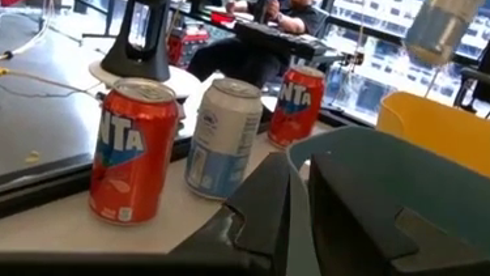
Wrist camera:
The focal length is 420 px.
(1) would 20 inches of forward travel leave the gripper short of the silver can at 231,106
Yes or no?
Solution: No.
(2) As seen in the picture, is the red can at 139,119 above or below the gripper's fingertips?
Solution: Above.
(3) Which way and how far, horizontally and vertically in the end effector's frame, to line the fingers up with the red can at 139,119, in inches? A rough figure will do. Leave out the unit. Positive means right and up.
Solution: (-4, -3)
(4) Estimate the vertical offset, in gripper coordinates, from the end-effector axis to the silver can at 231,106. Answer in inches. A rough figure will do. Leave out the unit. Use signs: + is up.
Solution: -4
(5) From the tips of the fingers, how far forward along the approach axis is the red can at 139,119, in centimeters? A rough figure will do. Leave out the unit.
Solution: 23
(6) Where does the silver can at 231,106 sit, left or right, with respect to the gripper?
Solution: left
